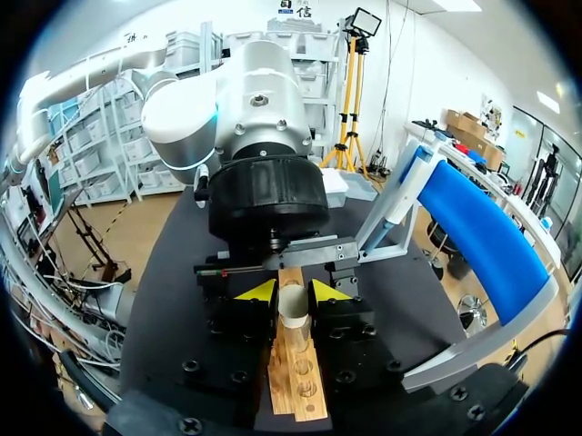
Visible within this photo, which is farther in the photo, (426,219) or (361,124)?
(361,124)

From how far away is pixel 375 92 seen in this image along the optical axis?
1.911m

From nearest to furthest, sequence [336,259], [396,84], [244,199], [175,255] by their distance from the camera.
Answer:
[244,199] < [336,259] < [175,255] < [396,84]

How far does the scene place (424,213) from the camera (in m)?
1.765

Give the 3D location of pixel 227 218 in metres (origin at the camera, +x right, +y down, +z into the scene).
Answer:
(-0.029, 0.003, 0.081)

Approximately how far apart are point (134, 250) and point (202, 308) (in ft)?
5.322

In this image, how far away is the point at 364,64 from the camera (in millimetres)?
1672

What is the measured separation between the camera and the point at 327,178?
1.819 feet

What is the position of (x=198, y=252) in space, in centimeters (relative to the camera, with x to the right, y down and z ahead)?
(-22.6, 9.6, 40.4)

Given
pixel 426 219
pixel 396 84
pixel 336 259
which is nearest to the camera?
pixel 336 259

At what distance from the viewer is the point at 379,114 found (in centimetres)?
210.9

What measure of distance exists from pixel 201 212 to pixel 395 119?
265.4 cm

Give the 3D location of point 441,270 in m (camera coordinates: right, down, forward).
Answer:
(1.185, 0.469, 1.163)

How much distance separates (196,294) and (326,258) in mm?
311

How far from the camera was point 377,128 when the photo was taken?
2226 mm

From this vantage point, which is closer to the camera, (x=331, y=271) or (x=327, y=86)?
(x=331, y=271)

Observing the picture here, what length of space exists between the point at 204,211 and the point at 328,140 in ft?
5.193

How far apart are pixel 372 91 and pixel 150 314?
2.687 m

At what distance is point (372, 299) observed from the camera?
0.323 metres

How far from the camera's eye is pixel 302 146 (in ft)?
0.569

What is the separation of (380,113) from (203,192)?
261.6 centimetres

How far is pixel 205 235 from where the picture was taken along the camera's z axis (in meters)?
0.449

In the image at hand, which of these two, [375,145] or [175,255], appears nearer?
[175,255]
